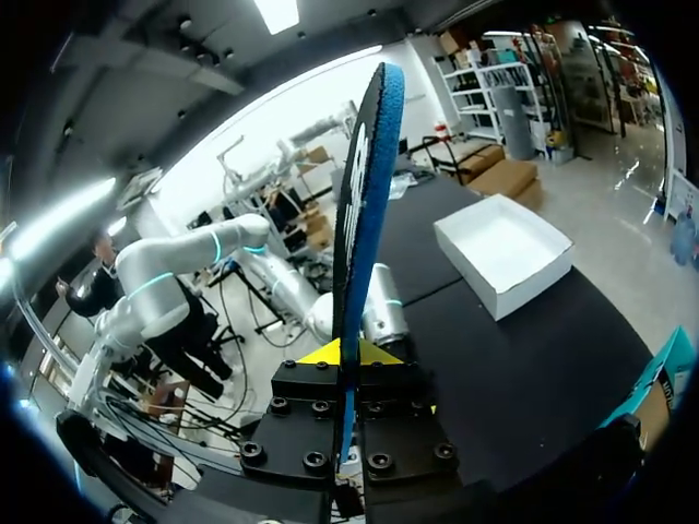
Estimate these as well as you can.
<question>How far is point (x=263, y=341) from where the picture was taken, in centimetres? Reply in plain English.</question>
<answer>In this image, the depth of point (x=263, y=341) is roughly 202.9 cm.</answer>
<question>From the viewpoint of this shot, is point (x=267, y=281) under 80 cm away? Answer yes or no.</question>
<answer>yes</answer>
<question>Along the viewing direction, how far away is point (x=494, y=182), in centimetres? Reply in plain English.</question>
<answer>Looking through the camera, point (x=494, y=182) is about 166.6 cm away.</answer>
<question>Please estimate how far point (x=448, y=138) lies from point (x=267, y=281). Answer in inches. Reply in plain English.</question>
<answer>The 3D distance between point (x=448, y=138) and point (x=267, y=281) comes to 197.4 in.</answer>
